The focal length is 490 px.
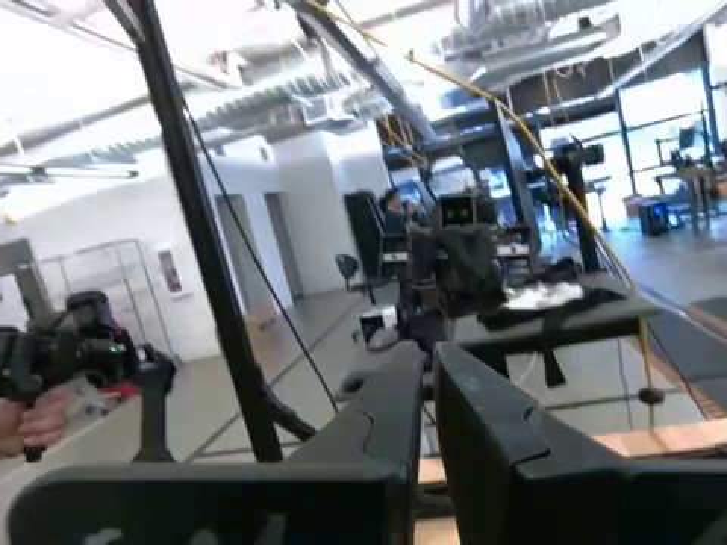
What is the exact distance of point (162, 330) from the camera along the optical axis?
5.608m

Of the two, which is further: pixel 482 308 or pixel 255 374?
pixel 255 374

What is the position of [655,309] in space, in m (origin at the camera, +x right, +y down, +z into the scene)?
(0.642, 0.082, 1.048)

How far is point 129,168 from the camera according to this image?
541.5 centimetres

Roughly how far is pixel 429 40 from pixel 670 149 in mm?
3087

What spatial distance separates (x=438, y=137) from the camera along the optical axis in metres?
5.289

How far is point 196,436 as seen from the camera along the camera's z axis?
3637 mm

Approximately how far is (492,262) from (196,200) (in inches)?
16.54

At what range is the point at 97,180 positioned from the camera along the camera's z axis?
5382 millimetres

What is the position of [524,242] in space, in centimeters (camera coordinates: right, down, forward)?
(17.8, -3.2, 53.5)

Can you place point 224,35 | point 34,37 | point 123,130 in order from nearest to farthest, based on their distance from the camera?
point 34,37
point 224,35
point 123,130

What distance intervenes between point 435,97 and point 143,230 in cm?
350.1

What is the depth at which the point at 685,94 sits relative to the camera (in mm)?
5275

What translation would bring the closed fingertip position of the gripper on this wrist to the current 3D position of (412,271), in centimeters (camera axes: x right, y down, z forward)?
(4.2, -2.0, 45.4)

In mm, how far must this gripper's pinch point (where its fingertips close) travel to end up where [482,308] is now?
515

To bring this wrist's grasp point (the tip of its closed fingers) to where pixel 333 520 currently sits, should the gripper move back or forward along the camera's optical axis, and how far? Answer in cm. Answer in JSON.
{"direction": "back", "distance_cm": 7.2}

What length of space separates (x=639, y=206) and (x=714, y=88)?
142.3cm

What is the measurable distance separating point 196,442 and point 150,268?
265.8cm

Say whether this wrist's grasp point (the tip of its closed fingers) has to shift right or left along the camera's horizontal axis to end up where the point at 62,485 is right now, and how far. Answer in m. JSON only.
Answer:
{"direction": "left", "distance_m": 0.037}

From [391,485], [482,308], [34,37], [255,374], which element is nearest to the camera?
[391,485]

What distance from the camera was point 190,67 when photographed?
14.377 ft

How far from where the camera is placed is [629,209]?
565.7cm

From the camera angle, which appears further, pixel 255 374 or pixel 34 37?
pixel 34 37

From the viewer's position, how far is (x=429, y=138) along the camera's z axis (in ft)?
17.402

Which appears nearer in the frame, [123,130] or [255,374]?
[255,374]

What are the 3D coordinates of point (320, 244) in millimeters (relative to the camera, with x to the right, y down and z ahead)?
(-506, -331, 5909)

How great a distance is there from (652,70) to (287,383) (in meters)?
5.147
